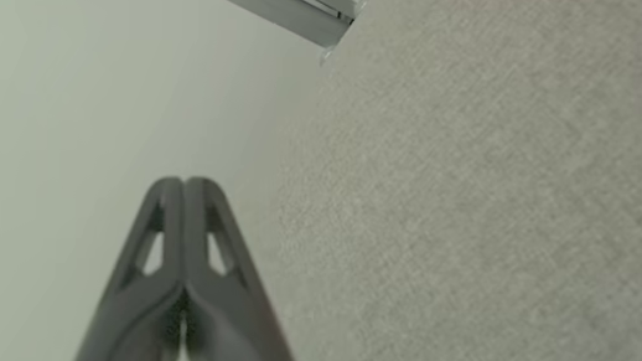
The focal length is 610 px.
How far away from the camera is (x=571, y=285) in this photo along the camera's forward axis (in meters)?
0.19

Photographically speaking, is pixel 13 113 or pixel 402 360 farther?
pixel 13 113

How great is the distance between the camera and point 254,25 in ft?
2.28

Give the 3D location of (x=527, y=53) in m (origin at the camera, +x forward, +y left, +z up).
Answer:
(0.245, -0.076, 0.048)

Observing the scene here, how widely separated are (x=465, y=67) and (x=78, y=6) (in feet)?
1.68

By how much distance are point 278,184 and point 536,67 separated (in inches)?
7.65

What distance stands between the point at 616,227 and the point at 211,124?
24.45 inches

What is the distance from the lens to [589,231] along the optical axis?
19.5 centimetres

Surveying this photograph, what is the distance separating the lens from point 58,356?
99.7 centimetres

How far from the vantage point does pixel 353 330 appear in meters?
0.27

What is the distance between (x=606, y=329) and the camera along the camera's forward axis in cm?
18.1

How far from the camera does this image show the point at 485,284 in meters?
0.22

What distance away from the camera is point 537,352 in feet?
0.64

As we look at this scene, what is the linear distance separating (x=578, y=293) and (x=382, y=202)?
0.347 ft

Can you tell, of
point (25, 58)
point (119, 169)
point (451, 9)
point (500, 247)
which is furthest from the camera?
point (119, 169)

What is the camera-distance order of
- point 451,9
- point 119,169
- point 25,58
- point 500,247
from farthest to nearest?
point 119,169 → point 25,58 → point 451,9 → point 500,247

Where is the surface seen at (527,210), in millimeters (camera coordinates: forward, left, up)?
(216, -66, -9)

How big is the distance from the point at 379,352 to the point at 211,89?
542mm

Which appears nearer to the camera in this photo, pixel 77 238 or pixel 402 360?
pixel 402 360

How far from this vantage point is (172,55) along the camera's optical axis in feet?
2.29

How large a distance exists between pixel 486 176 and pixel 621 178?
0.165 feet

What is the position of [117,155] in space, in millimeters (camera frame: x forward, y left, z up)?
(765, 266, 33)

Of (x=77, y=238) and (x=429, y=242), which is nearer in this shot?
(x=429, y=242)
